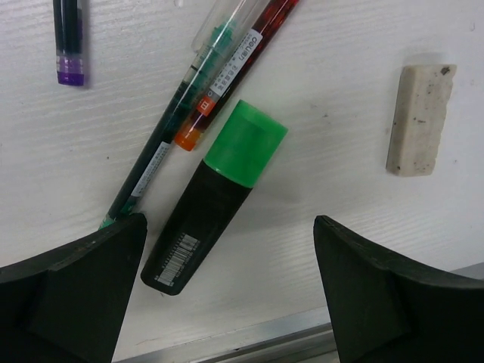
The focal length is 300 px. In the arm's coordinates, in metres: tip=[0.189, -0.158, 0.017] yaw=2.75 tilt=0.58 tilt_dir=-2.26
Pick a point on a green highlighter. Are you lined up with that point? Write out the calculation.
Green highlighter: pixel (215, 209)
Going straight down, the gripper lands at: (228, 219)
Gap right in the picture ~ -0.006 m
Gap up in the picture ~ 0.009 m
Picture right, in the arm's axes = (cos(yaw), sin(yaw)) = (cos(2.75), sin(2.75)) = (-0.924, 0.382)
Picture up, in the arm's axes = (-sin(yaw), cos(yaw)) = (-0.382, -0.924)
Move = gap right * picture right + gap up * picture up = -0.006 * (-0.924, 0.382) + 0.009 * (-0.382, -0.924) = (0.002, -0.011) m
Target = tip + move = (0.189, -0.158) + (0.002, -0.011) = (0.191, -0.169) m
Distance to move = sqrt(0.002**2 + (-0.011)**2) = 0.011 m
Lined up (within 0.02 m)? 0.011 < 0.02, so yes
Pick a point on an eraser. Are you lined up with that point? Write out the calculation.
Eraser: pixel (420, 119)
Going straight down, the gripper lands at: (228, 219)
Gap right in the picture ~ 0.092 m
Gap up in the picture ~ 0.050 m
Picture right, in the arm's axes = (cos(yaw), sin(yaw)) = (cos(2.75), sin(2.75)) = (-0.924, 0.382)
Picture up, in the arm's axes = (-sin(yaw), cos(yaw)) = (-0.382, -0.924)
Move = gap right * picture right + gap up * picture up = 0.092 * (-0.924, 0.382) + 0.050 * (-0.382, -0.924) = (-0.104, -0.011) m
Target = tip + move = (0.189, -0.158) + (-0.104, -0.011) = (0.085, -0.169) m
Distance to move = sqrt((-0.104)**2 + (-0.011)**2) = 0.105 m
Lined up (within 0.02 m)? 0.105 >= 0.02, so no
